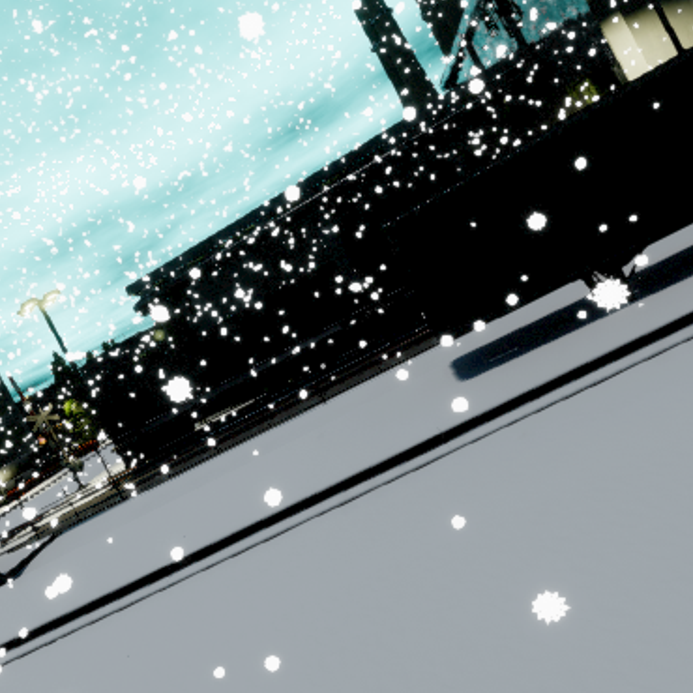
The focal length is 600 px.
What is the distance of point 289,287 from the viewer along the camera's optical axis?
81.6 feet

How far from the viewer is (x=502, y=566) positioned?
6.32m

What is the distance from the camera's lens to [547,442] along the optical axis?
28.8 ft

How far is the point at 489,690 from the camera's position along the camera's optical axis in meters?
4.77

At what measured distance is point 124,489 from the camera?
2180 centimetres

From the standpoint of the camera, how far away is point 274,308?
2499cm

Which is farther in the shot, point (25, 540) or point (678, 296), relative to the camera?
point (25, 540)

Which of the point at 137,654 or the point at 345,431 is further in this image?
the point at 345,431

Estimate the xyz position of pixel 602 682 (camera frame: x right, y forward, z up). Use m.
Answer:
(1.67, 4.43, -2.28)

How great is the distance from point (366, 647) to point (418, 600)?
0.75 meters

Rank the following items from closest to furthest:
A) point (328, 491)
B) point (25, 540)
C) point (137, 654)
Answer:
point (137, 654) < point (328, 491) < point (25, 540)

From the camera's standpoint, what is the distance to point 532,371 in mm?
11382

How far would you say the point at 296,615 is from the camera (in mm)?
7226

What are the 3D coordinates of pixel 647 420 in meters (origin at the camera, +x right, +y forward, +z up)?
(3.53, 8.05, -0.90)

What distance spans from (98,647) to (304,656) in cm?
479

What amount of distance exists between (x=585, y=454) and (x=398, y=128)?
3582 cm

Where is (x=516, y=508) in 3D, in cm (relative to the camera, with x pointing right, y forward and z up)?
(186, 735, -187)

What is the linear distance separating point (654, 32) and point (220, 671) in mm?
33965

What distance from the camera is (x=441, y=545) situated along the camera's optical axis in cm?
729

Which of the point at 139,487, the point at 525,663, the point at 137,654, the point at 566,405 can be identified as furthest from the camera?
the point at 139,487

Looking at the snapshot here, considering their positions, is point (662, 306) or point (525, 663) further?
point (662, 306)

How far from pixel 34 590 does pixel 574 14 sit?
116 feet

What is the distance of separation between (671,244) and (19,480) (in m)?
63.3
